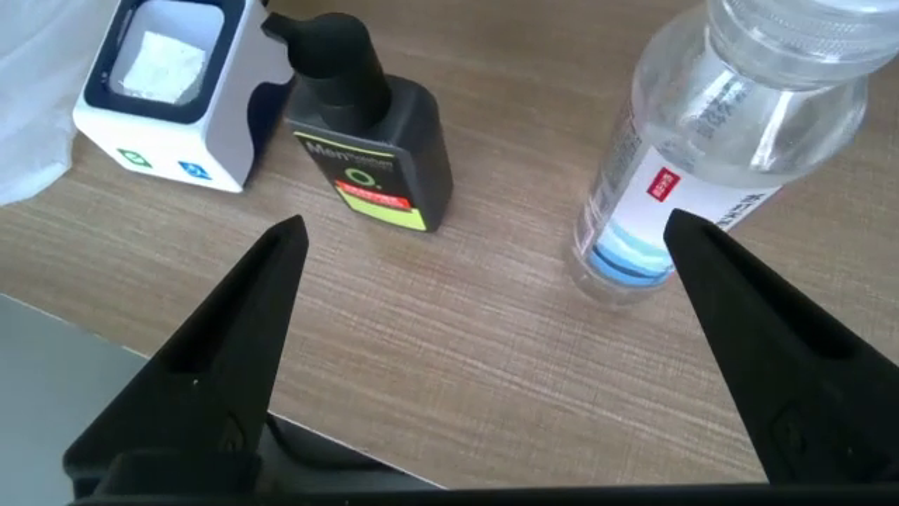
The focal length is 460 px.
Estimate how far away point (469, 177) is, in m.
0.294
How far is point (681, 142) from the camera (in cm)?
11.9
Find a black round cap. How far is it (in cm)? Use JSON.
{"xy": [332, 55], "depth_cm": 16.8}
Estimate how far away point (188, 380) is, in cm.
7.3
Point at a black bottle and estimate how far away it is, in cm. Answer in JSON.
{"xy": [363, 117], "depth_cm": 18.9}
